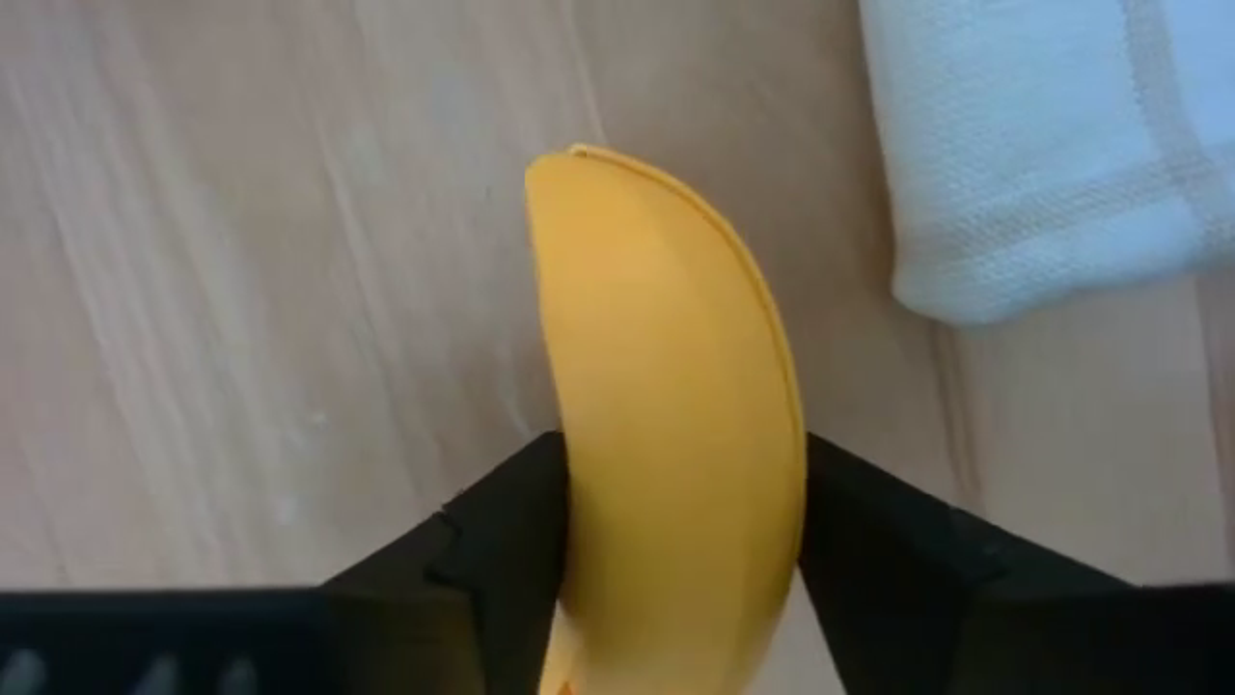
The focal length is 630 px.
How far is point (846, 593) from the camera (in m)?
0.081
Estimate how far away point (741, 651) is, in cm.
8.3
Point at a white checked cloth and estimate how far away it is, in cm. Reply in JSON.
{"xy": [1056, 99], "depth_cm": 8.5}
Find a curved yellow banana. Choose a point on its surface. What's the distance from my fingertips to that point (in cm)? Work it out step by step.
Where the fingertips would meet: pixel (680, 463), depth ≈ 11.0 cm
Curved yellow banana: pixel (670, 360), depth ≈ 7.9 cm
Forward = object depth − fingertip depth = 7.9 − 11.0 = -3.1 cm
Right of the fingertips ≈ -0.4 cm
Down from the fingertips ≈ -1.8 cm
Straight-line distance = √(forward² + right² + down²) = √((-3.1)² + (-0.4)² + (-1.8)²) = 3.6 cm
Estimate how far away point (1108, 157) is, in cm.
8.9
